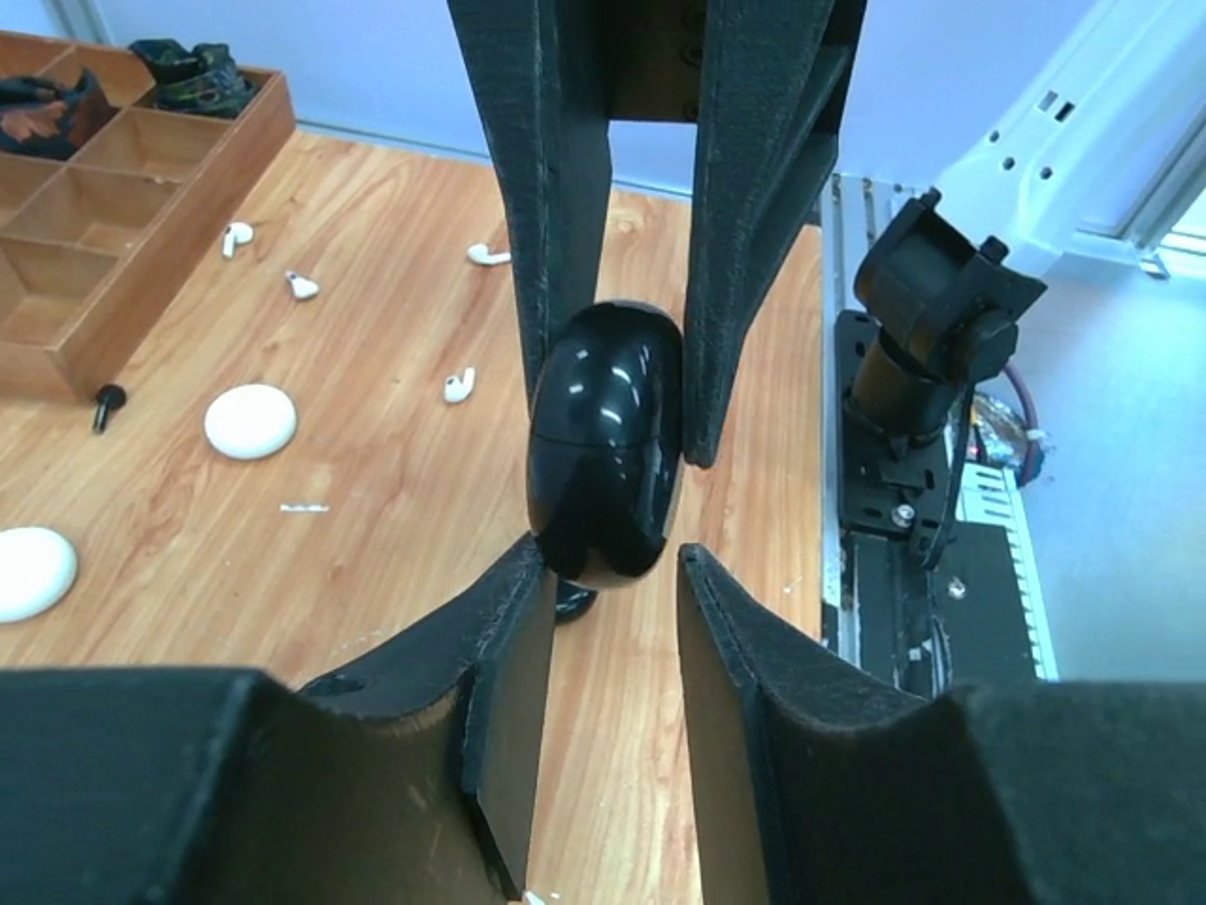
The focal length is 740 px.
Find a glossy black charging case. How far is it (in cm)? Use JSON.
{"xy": [603, 444], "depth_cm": 10.5}
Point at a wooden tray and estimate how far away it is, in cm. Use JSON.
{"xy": [189, 246], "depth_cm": 51.6}
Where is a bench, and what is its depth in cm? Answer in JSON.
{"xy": [377, 566], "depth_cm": 39.5}
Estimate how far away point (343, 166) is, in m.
0.63
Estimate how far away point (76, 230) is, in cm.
51.9
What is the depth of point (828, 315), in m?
0.57
